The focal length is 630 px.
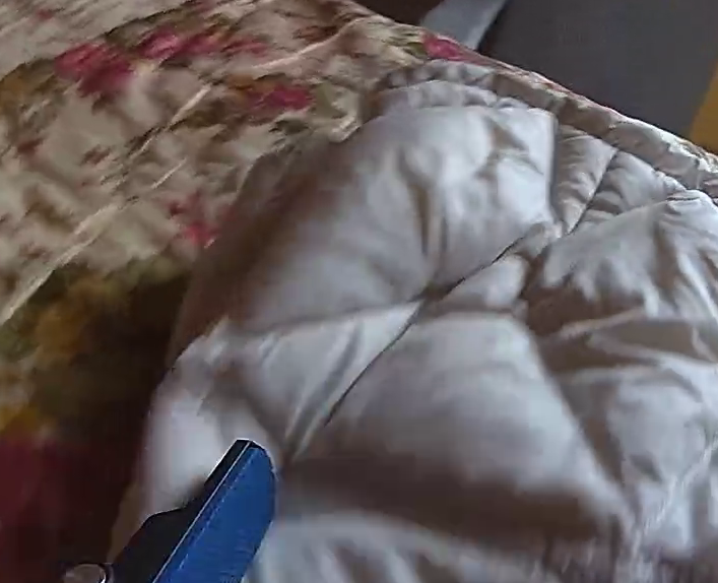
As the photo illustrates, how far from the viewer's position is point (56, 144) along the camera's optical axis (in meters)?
0.309

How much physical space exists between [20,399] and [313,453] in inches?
4.70

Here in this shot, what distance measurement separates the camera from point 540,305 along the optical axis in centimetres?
15.5

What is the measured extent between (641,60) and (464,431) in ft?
3.216

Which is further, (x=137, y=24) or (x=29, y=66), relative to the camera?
(x=137, y=24)

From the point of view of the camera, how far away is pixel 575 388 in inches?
5.36

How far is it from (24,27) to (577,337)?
460mm

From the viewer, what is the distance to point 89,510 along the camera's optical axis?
0.548 ft

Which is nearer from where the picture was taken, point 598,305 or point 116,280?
point 598,305

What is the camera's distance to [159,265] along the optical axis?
25.4 cm

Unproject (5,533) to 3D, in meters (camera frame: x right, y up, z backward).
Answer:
(-0.108, -0.068, -0.153)

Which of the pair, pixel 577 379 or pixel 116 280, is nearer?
pixel 577 379

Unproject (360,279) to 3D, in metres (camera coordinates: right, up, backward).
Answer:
(0.000, 0.003, -0.157)

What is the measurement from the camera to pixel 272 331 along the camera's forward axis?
0.489 feet

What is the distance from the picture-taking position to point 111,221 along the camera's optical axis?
0.270 metres

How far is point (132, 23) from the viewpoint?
432mm

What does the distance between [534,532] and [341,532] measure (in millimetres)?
40

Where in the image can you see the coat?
(513, 336)
